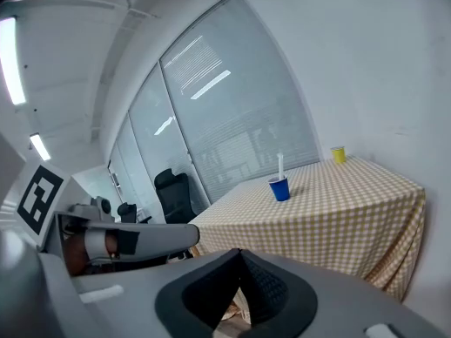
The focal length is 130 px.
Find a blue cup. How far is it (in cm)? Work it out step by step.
Pixel: (280, 189)
Endpoints: (277, 179), (280, 200)
Size in the image = √((280 - 277)² + (200 - 179)²) = 21 px
True size ≈ 7.1 cm
Depth = focal length × true size / size in the image = 130 × 7.1 / 21 = 44.0 cm
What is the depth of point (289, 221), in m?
0.321
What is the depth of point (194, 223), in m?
0.525
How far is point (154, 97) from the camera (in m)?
1.223
